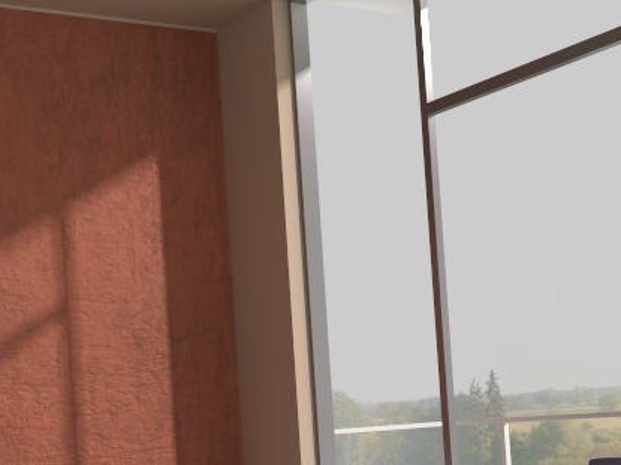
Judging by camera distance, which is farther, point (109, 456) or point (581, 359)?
point (581, 359)

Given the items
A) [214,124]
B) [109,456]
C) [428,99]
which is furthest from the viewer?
[214,124]

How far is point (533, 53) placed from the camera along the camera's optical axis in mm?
23376

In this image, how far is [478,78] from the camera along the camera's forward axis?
2347cm

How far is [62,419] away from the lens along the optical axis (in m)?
6.22

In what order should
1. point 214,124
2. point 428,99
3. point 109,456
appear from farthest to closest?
1. point 214,124
2. point 109,456
3. point 428,99

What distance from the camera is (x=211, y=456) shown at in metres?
6.57

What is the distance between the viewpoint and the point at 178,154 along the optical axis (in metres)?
6.74

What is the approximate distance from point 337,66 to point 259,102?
1752cm

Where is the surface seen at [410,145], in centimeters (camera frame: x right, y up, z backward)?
(177, 152, -2351)

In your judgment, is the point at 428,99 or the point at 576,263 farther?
the point at 576,263

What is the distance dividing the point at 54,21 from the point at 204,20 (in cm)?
74

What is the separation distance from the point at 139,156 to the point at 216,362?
108cm

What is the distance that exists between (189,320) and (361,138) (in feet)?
56.6

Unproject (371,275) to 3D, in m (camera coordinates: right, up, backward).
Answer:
(1.08, -0.76, -23.32)

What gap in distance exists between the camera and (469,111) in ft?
76.9

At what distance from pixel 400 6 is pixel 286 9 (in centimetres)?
61

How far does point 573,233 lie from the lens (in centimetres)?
2286

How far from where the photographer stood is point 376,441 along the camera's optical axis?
2293 cm

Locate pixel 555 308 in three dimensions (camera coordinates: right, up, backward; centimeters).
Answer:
(425, -131, -2274)

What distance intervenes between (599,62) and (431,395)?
650 cm

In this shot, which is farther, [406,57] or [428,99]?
[406,57]

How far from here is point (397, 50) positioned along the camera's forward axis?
936 inches
